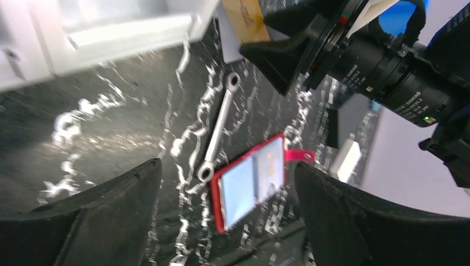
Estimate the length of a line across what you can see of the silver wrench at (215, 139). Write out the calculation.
Actual size: about 14.3 cm
Endpoints: (203, 181), (236, 73)
Apparent size = sqrt((236 - 203)^2 + (181 - 73)^2) = 113 px
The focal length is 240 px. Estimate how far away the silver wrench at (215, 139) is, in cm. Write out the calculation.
Distance = focal length * actual size / apparent size = 240 * 14.3 / 113 = 30.4 cm
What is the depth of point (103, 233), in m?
0.083
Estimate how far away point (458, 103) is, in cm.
19.7
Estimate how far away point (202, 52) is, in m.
0.259
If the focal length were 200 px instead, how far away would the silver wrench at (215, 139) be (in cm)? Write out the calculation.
Distance = focal length * actual size / apparent size = 200 * 14.3 / 113 = 25.3 cm
